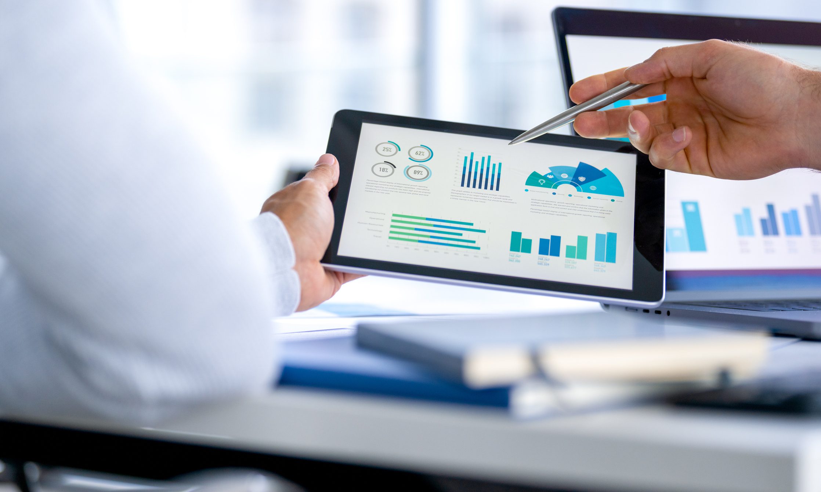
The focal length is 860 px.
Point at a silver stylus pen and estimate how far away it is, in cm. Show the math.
Location: (577, 110)
Edge pixels: (508, 144), (644, 84)
Apparent span = √((644 − 508)² + (144 − 84)²) = 149 px
Actual span ≈ 10.3 cm
Distance = focal length × actual span / apparent span = 860 × 10.3 / 149 = 59.4 cm
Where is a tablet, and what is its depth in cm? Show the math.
Location: (498, 208)
Edge pixels: (340, 183), (662, 235)
Apparent span = √((662 − 340)² + (235 − 183)²) = 326 px
Actual span ≈ 21.2 cm
Distance = focal length × actual span / apparent span = 860 × 21.2 / 326 = 55.9 cm
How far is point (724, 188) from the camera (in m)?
0.667
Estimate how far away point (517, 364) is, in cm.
34.5
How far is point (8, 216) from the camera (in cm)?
34.4
